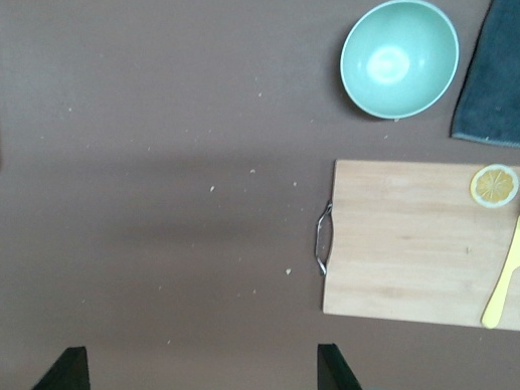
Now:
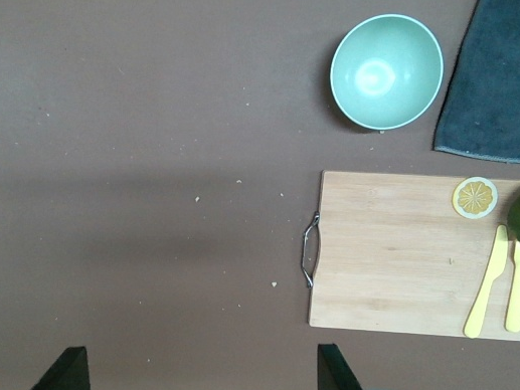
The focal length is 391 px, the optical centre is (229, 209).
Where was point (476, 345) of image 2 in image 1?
[494, 335]
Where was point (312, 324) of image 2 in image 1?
[325, 311]
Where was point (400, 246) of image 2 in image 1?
[415, 235]
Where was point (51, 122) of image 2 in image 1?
[73, 116]
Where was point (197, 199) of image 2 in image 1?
[212, 188]
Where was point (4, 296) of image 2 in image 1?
[36, 279]
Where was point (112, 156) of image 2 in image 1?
[130, 148]
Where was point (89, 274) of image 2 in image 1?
[111, 261]
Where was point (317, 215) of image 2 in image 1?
[330, 204]
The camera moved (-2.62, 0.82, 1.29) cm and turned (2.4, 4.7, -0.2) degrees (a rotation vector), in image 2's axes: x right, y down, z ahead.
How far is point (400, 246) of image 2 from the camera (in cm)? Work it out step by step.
Same point in image 1: (415, 235)
Lens distortion: small
With the camera's turn undone = (415, 235) rotated by (-2.4, -4.7, 0.2) degrees = (378, 251)
Parallax in x = 378 - 400 = -22 px
Pixels from centre = 378 - 229 = 149 px
Depth = (focal length * move right - pixels from centre * move ahead) / parallax = (391 * (-2.62) - 149 * 1.29) / (-22) = (-1024.42 - 192.21) / (-22) = -1216.63 / (-22) = 55.3 cm
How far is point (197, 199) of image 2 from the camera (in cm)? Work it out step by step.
Same point in image 1: (212, 188)
Lens distortion: small
With the camera's turn undone = (212, 188) rotated by (-2.4, -4.7, 0.2) degrees = (180, 204)
Parallax in x = 180 - 197 = -17 px
Pixels from centre = 180 - 229 = -49 px
Depth = (focal length * move right - pixels from centre * move ahead) / parallax = (391 * (-2.62) - (-49) * 1.29) / (-17) = (-1024.42 - (-63.21)) / (-17) = -961.21 / (-17) = 56.5 cm
